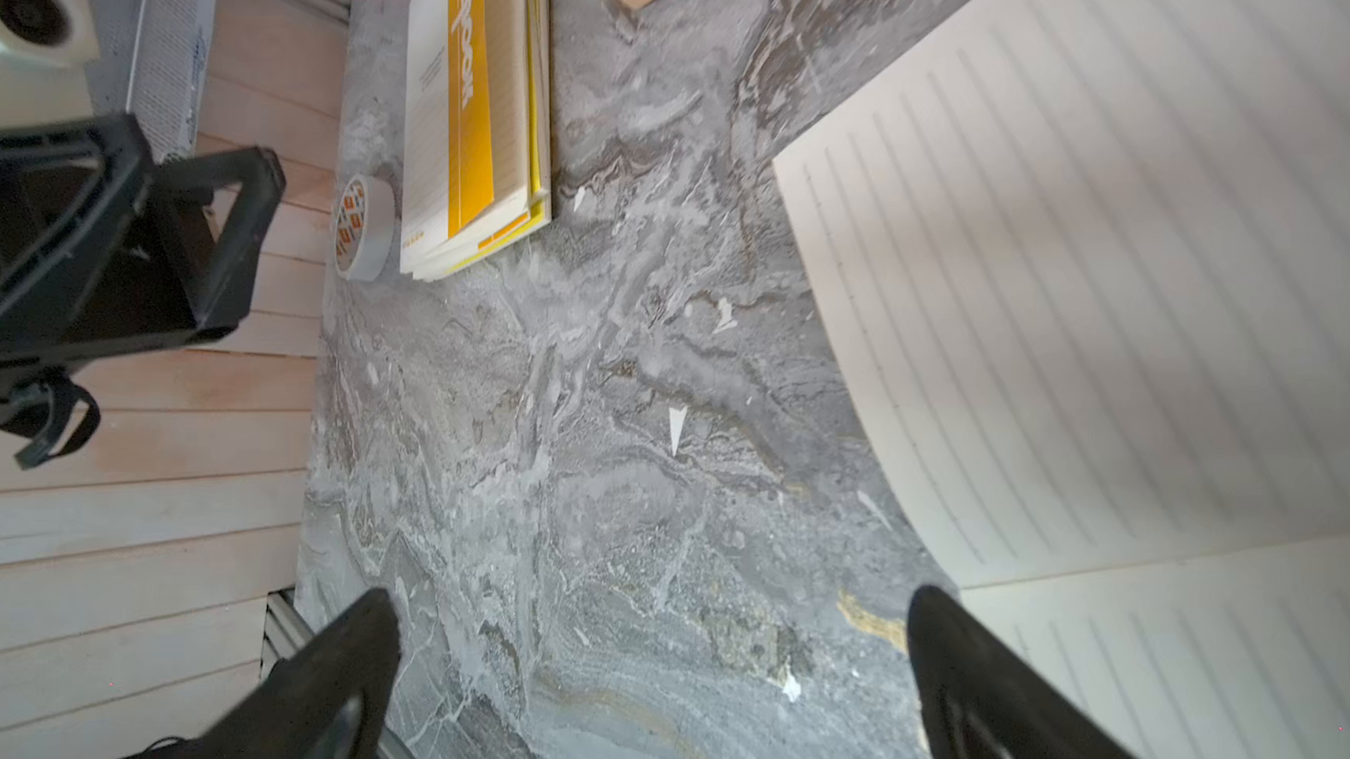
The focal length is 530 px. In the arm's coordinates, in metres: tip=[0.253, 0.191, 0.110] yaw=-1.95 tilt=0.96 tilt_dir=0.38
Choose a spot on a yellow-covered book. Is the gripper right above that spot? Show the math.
Yellow-covered book: pixel (479, 5)
Going straight down, the gripper lands at: (883, 537)
Offset right in the image ≈ -0.208 m
Offset up in the image ≈ 0.266 m
Image right, in the arm's axes = (cos(yaw), sin(yaw)) = (cos(-1.95), sin(-1.95)) = (-0.370, -0.929)
Image up, in the arm's axes = (-sin(yaw), cos(yaw)) = (0.929, -0.370)
Move = offset right × image right + offset up × image up = -0.208 × (-0.370, -0.929) + 0.266 × (0.929, -0.370) = (0.324, 0.095) m
Goal = tip + move = (0.253, 0.191) + (0.324, 0.095) = (0.577, 0.286) m
Length of the move = √(0.324² + 0.095²) = 0.338 m
Lined up (within 0.02 m)? 0.338 ≥ 0.02, so no
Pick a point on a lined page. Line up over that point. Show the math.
Lined page: pixel (1117, 207)
Going straight down, the gripper lands at: (883, 537)
Offset right in the image ≈ 0.065 m
Offset up in the image ≈ 0.085 m
Image right, in the arm's axes = (cos(yaw), sin(yaw)) = (cos(-1.95), sin(-1.95)) = (-0.370, -0.929)
Image up, in the arm's axes = (-sin(yaw), cos(yaw)) = (0.929, -0.370)
Move = offset right × image right + offset up × image up = 0.065 × (-0.370, -0.929) + 0.085 × (0.929, -0.370) = (0.055, -0.092) m
Goal = tip + move = (0.253, 0.191) + (0.055, -0.092) = (0.308, 0.099) m
Length of the move = √(0.055² + (-0.092)²) = 0.107 m
Lined up already (within 0.02 m)? 0.107 ≥ 0.02, so no
